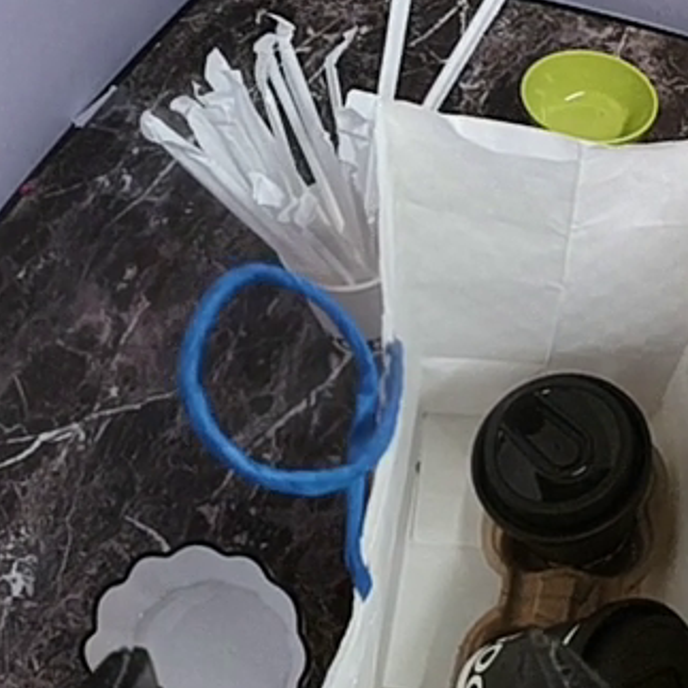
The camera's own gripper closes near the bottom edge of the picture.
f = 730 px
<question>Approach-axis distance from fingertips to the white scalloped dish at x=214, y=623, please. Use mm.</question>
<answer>Around 237mm forward.</answer>
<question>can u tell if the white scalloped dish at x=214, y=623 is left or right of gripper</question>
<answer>Left, I think.</answer>
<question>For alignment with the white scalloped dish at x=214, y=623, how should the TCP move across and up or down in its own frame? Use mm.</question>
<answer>It's 70mm left and 266mm down.</answer>
